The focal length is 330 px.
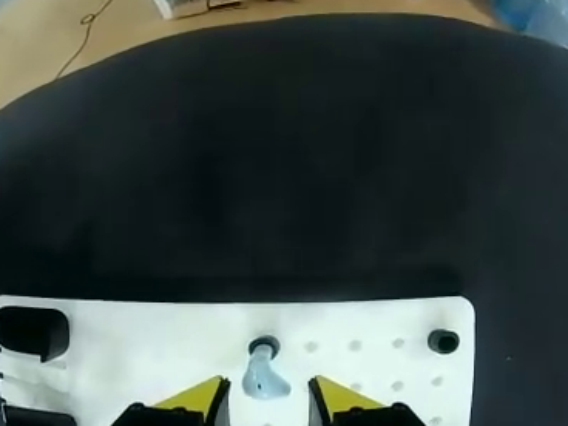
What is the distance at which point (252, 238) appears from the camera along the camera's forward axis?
0.522 ft

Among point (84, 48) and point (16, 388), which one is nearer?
point (16, 388)

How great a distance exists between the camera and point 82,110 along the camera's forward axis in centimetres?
20.4

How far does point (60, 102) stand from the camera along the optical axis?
0.696ft

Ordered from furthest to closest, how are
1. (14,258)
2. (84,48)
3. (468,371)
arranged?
(84,48)
(14,258)
(468,371)

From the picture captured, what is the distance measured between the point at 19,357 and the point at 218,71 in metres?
0.230

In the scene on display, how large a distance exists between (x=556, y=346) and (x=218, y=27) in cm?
30.2

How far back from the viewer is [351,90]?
0.179 m

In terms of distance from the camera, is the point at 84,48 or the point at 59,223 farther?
the point at 84,48

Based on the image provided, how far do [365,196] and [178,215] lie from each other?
0.317 feet

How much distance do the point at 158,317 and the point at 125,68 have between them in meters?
0.184

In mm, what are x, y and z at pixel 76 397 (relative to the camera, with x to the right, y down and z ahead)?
(-121, 101, 138)

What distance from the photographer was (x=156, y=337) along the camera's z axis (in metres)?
0.144

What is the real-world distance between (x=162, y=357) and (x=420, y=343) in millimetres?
124

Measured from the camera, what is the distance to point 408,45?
18.7cm

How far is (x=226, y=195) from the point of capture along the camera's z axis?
0.168m

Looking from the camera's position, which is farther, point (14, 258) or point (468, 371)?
point (14, 258)

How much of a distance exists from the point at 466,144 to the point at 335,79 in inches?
3.32

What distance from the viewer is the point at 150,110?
192mm

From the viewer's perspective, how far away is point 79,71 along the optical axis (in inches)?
8.72

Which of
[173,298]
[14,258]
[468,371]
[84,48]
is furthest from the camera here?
[84,48]

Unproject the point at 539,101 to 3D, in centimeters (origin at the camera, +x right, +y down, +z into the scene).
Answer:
(17.7, -8.8, 16.8)

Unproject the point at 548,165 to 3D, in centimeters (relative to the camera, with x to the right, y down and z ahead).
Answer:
(16.5, -3.7, 15.4)
